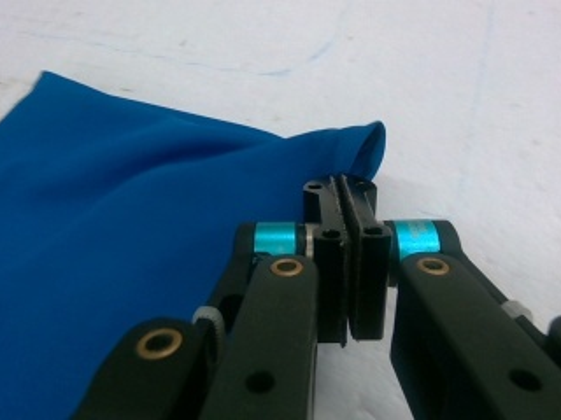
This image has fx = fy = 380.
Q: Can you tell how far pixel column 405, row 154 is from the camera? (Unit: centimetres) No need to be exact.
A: ~15 centimetres
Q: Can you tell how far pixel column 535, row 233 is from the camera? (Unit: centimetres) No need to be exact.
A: ~13 centimetres
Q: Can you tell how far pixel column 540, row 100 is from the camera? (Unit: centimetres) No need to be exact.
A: ~16 centimetres
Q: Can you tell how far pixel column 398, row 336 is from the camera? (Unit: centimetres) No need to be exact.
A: ~7 centimetres
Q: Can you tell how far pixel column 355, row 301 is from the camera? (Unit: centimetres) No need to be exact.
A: ~8 centimetres
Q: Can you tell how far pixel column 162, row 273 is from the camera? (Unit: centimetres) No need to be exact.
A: ~12 centimetres
